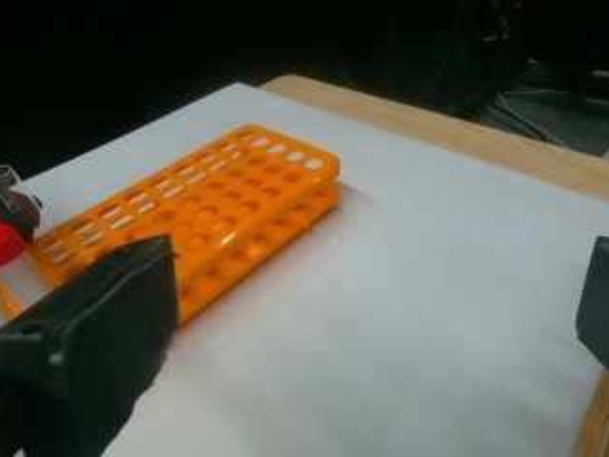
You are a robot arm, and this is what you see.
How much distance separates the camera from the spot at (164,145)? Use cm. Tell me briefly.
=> The spot at (164,145) is at a depth of 50.2 cm.
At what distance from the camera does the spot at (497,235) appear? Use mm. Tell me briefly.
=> The spot at (497,235) is at a depth of 309 mm.
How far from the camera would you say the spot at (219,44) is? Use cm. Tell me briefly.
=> The depth of the spot at (219,44) is 128.9 cm.
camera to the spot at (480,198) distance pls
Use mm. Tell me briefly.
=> Looking through the camera, the spot at (480,198) is about 344 mm away.
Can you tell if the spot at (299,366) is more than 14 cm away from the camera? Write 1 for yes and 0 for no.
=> 1
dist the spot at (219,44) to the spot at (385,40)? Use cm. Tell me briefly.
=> The distance separating the spot at (219,44) and the spot at (385,40) is roughly 58.5 cm.
